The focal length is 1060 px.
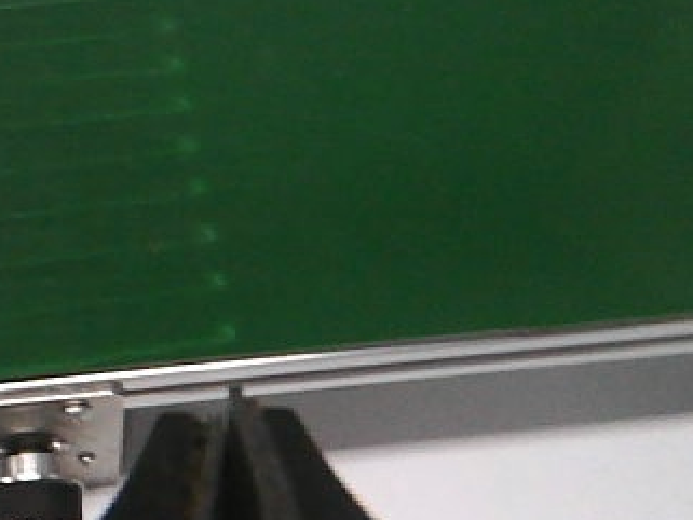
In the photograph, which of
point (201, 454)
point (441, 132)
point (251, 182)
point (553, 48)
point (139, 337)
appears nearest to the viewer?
point (201, 454)

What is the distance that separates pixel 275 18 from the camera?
0.329 meters

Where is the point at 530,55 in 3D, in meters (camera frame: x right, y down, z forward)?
(0.057, -0.064, 0.339)

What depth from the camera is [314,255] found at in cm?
28.9

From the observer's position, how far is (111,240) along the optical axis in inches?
10.99

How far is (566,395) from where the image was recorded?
14.24 inches

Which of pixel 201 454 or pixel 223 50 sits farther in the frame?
pixel 223 50

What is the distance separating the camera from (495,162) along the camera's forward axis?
1.035ft

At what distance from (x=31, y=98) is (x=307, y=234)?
9.0cm

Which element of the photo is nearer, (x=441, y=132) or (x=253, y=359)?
(x=253, y=359)

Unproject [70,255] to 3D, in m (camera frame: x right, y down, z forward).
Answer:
(-0.073, -0.001, 0.275)

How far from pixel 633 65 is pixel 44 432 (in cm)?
21.2

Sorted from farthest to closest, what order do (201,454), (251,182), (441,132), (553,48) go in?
1. (553,48)
2. (441,132)
3. (251,182)
4. (201,454)

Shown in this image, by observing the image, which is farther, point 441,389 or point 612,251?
point 441,389

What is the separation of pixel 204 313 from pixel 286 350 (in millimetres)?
23

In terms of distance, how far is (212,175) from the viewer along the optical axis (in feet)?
0.969

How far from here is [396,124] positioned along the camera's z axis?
31.7 centimetres

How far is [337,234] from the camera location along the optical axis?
29.3 centimetres

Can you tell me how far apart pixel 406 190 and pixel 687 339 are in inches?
3.44

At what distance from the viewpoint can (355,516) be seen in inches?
3.73

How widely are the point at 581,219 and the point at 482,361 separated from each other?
52 mm

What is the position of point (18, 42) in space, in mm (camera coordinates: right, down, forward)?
(-98, -65, 306)

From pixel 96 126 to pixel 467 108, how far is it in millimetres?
111
